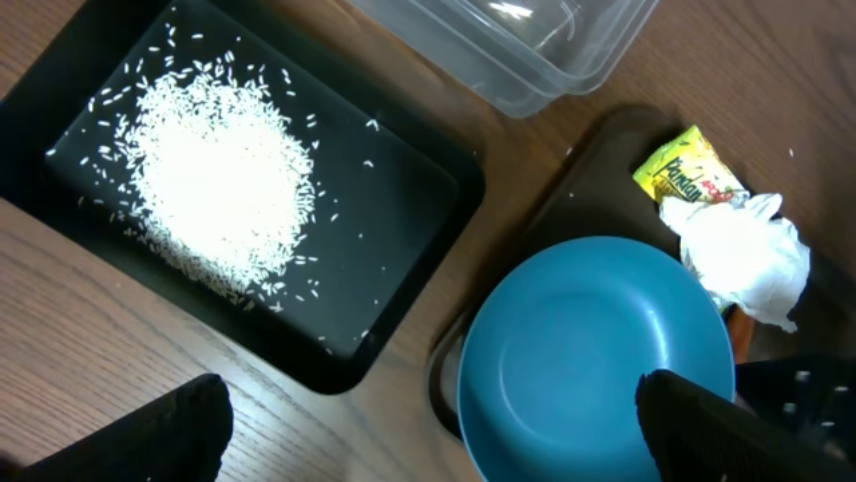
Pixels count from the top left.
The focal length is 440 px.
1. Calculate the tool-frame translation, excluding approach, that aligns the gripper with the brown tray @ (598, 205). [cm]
right: 13.4, down: 5.4
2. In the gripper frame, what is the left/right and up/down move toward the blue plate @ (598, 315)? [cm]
right: 13.2, down: 12.9
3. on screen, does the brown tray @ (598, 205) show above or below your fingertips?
above
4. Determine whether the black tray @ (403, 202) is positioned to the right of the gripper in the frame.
no
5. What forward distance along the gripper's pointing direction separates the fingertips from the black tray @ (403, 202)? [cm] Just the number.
23.4
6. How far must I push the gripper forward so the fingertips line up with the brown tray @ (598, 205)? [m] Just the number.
0.253
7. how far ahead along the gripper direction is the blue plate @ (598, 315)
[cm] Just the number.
21.0
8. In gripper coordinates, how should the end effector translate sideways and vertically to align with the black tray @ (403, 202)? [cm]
left: 2.1, down: 4.4
